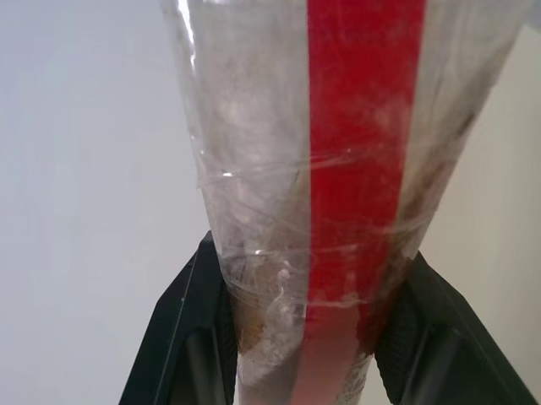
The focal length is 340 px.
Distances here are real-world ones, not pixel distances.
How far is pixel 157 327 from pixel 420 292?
0.051 metres

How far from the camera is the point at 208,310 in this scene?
0.061 m

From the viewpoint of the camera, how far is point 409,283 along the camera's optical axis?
0.066 meters

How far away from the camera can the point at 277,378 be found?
0.245ft

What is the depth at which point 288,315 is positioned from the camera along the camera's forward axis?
0.210ft

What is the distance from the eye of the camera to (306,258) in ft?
0.192

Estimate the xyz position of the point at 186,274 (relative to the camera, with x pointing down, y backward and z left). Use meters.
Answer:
(0.015, -0.070, 0.018)

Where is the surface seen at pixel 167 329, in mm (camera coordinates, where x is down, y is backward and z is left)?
(23, -61, 19)

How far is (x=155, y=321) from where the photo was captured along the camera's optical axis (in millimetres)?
62

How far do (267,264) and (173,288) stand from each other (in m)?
0.021

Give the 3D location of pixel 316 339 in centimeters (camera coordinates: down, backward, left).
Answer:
(2.8, -6.7, -0.9)

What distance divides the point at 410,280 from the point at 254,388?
46 mm

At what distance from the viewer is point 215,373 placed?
2.62 inches

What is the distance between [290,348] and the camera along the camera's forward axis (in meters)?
0.069

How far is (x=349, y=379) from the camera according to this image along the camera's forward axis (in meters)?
0.078

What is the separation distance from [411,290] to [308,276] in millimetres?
22
